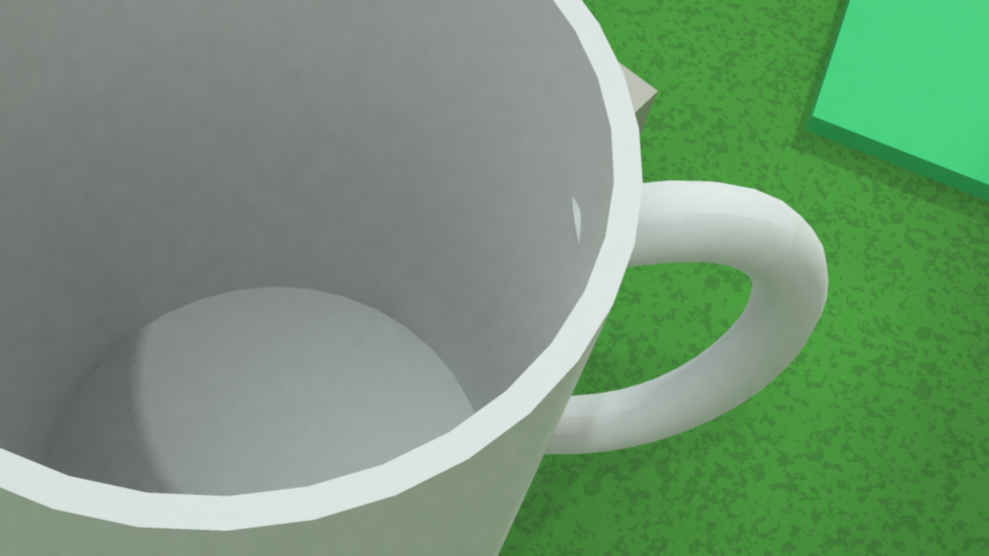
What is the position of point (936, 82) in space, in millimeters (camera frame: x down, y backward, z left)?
(-45, -276, -102)

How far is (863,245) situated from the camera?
0.258 meters

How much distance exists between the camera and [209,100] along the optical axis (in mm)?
177

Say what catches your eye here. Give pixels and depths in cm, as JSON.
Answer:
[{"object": "mug", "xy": [336, 272], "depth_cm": 22.4}]

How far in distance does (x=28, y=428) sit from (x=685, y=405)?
106mm

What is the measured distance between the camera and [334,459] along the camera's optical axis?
21.5 cm

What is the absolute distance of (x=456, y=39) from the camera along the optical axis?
155 millimetres

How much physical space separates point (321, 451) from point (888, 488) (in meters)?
0.108

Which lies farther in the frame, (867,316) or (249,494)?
(867,316)

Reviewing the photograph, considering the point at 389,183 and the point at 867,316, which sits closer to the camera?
the point at 389,183

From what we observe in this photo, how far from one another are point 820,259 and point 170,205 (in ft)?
0.344

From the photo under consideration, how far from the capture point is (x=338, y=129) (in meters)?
0.184

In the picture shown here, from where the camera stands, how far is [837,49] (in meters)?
0.277

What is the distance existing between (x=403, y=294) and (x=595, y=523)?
55mm

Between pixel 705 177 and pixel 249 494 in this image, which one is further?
pixel 705 177

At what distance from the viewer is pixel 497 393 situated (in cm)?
20.3

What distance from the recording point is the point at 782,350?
0.169m

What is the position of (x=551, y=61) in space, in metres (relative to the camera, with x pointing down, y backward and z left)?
(-0.025, -0.140, -0.007)
